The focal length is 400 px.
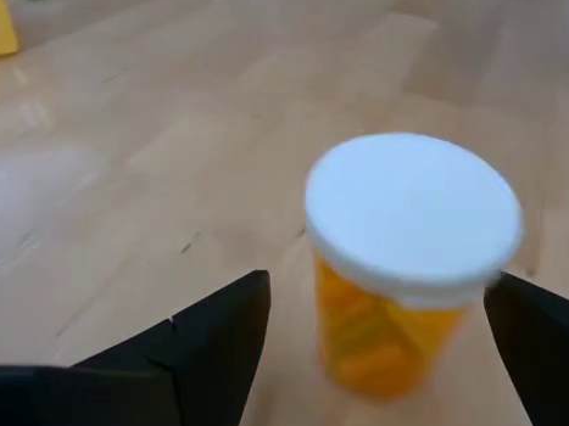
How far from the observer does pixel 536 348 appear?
0.244 feet

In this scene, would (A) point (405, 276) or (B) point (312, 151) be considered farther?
(B) point (312, 151)

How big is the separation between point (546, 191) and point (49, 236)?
218 millimetres

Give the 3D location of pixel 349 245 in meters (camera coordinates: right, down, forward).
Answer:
(0.012, 0.006, 0.072)

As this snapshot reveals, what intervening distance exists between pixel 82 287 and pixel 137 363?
99mm

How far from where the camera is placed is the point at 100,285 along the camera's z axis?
0.485ft

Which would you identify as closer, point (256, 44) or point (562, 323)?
point (562, 323)

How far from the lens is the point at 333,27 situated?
31.4 cm

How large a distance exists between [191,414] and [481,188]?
72 mm

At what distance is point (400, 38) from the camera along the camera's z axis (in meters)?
0.299

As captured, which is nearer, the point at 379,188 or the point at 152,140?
the point at 379,188

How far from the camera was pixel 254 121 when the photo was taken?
0.220 m

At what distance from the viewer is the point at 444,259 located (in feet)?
0.222

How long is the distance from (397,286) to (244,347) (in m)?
0.039

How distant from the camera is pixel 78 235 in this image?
16.5 centimetres

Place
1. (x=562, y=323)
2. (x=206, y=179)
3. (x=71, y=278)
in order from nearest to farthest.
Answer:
(x=562, y=323) < (x=71, y=278) < (x=206, y=179)

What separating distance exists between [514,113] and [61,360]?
0.825ft

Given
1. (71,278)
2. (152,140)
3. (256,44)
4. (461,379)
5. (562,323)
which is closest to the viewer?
(562,323)

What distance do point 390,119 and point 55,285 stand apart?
17.7cm

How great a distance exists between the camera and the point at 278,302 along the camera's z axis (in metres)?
0.140

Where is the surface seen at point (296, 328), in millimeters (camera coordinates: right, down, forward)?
(4, 39, 133)

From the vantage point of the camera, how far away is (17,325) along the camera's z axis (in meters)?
0.138

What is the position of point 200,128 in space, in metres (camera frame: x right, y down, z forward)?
(-0.044, -0.045, 0.216)
